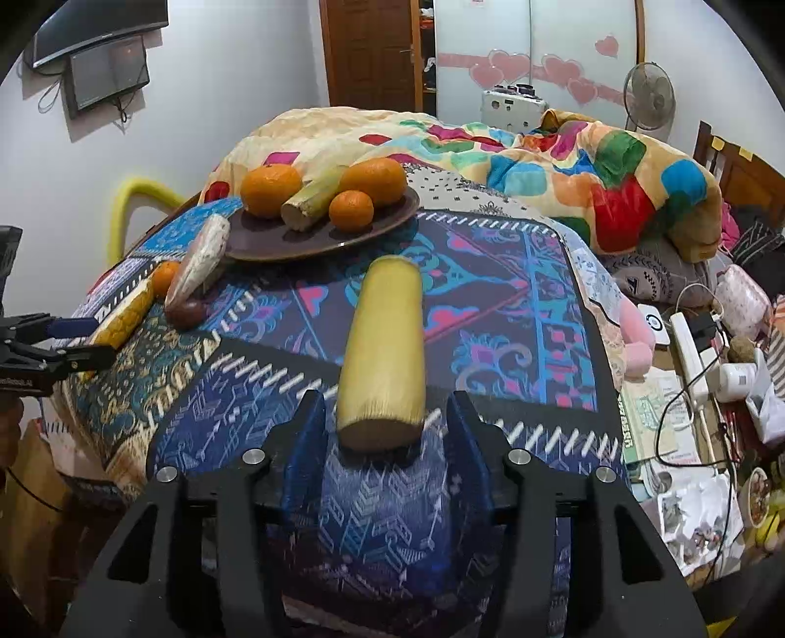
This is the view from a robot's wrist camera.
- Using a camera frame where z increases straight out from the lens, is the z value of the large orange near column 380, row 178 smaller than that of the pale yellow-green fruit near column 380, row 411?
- no
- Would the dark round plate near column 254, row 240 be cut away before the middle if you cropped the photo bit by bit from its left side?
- yes
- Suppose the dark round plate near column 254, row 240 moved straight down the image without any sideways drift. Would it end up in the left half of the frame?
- yes
